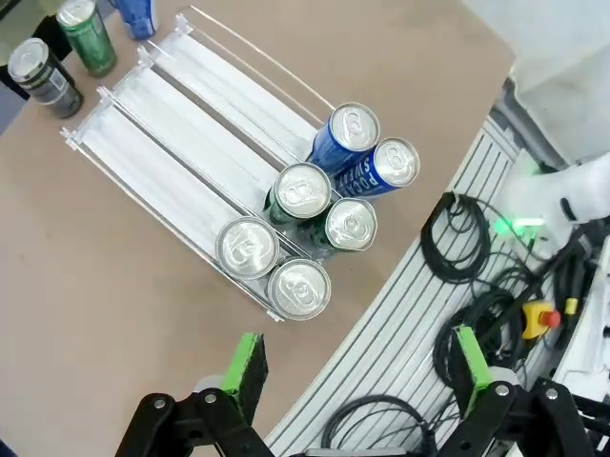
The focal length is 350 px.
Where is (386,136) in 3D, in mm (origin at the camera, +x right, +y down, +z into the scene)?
(122, -141, 487)

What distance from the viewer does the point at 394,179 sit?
327 mm

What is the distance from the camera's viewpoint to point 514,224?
67.0cm

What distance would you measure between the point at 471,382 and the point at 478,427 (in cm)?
2.8

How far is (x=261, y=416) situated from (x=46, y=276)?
1.160ft

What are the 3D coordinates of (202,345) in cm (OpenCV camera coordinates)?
(-13.0, 14.5, 41.5)

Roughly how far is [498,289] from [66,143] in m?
0.82

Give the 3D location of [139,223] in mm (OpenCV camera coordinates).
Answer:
(-210, -12, 409)

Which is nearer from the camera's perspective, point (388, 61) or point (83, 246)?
point (83, 246)

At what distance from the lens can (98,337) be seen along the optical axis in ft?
1.27

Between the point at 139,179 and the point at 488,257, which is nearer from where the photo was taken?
the point at 139,179

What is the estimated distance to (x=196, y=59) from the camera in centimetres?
43.1

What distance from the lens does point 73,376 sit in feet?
1.23

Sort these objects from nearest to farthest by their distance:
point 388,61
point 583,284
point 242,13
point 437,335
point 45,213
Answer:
point 45,213 < point 242,13 < point 388,61 < point 437,335 < point 583,284

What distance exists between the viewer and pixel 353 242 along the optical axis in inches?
12.30

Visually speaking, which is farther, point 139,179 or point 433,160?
point 433,160

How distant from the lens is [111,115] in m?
0.40

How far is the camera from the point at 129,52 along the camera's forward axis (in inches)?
16.51

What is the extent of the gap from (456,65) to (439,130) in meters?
0.15

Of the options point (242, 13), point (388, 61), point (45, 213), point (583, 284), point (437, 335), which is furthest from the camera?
point (583, 284)

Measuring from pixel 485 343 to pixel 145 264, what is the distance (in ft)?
2.11

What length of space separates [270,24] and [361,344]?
568mm

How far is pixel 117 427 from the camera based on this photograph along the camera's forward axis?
0.38m
